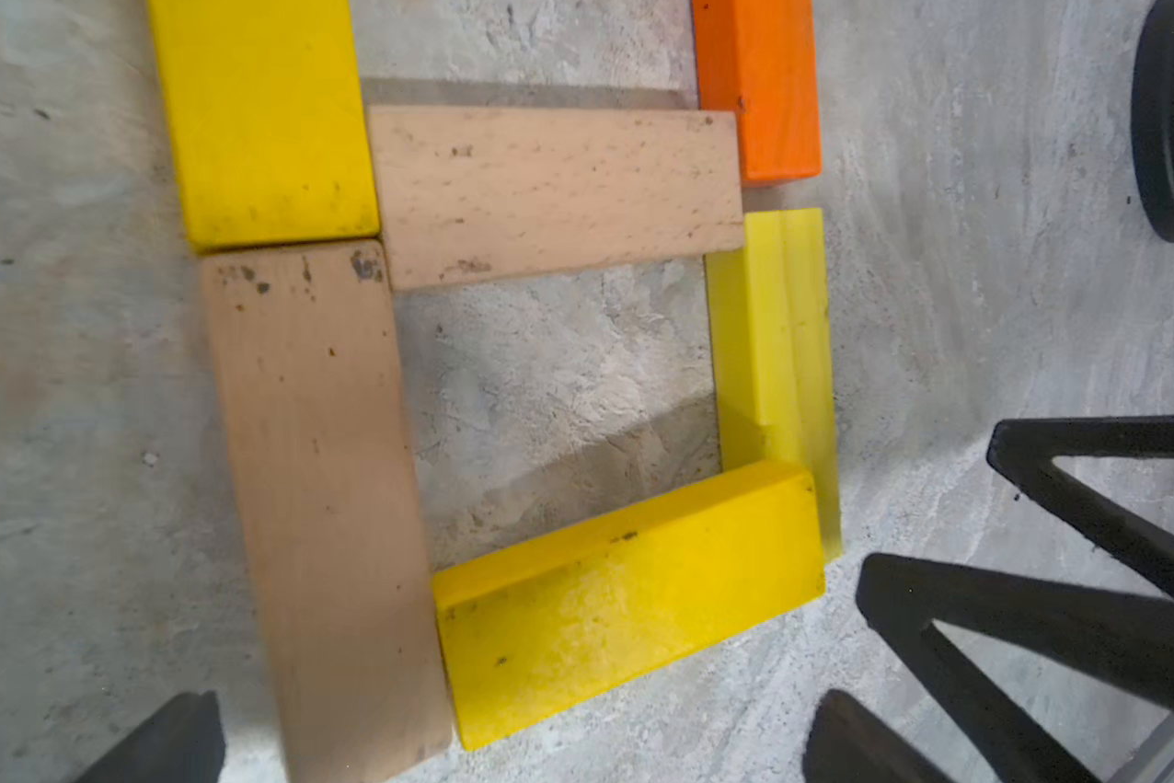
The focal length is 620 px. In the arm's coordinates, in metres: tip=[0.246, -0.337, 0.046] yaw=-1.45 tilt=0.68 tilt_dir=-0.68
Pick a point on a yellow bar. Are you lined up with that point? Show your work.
Yellow bar: at (569, 613)
Spot straight below the gripper: (459, 659)
Error right in the image ≈ 0.024 m
Error up in the image ≈ 0.003 m
Image right, in the arm's axes = (cos(yaw), sin(yaw)) = (cos(-1.45), sin(-1.45)) = (0.121, -0.993)
Image up, in the arm's axes = (-sin(yaw), cos(yaw)) = (0.993, 0.121)
Move = error right × image right + error up × image up = 0.024 × (0.121, -0.993) + 0.003 × (0.993, 0.121) = (0.006, -0.023) m
New position = tip + move = (0.246, -0.337) + (0.006, -0.023) = (0.252, -0.360) m
Distance to move = √(0.006² + (-0.023)²) = 0.024 m
Lined up (within 0.02 m)? 0.024 ≥ 0.02, so no
